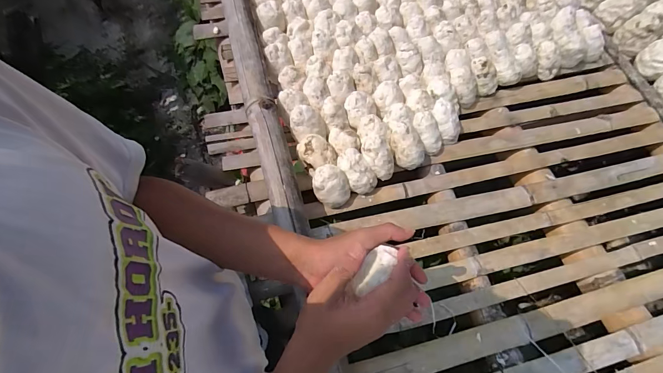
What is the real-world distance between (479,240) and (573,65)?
568 mm

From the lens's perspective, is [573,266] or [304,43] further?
[304,43]

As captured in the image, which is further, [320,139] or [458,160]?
[458,160]

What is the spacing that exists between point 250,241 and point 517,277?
0.532 m

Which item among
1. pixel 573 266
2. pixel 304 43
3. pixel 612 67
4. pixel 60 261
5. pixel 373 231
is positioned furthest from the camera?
pixel 612 67

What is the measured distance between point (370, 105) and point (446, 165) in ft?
0.690

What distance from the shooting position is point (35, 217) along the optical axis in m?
0.190

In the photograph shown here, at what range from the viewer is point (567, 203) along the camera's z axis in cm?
74.6

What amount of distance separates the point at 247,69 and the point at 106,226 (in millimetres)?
547

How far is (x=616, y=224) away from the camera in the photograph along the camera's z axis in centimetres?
72.8

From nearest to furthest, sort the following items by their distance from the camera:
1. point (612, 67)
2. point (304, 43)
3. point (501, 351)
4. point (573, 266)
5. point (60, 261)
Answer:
point (60, 261)
point (501, 351)
point (573, 266)
point (304, 43)
point (612, 67)

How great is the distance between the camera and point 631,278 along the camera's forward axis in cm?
68.5

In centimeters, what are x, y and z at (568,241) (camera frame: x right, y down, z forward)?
(47.3, 10.9, 69.7)

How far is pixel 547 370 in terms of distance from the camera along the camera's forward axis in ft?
1.930

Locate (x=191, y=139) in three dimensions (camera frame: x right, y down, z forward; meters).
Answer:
(-0.626, -0.213, 1.567)

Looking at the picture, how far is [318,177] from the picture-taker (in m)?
0.645

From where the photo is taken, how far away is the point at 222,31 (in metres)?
0.858

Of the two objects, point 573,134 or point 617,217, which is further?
point 573,134

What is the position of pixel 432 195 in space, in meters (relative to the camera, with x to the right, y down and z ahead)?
(0.208, 0.018, 0.721)

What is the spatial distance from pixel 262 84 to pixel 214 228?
376 mm

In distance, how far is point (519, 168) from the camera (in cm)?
76.8

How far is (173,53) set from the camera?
1.721m

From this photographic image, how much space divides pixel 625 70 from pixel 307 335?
3.517 ft
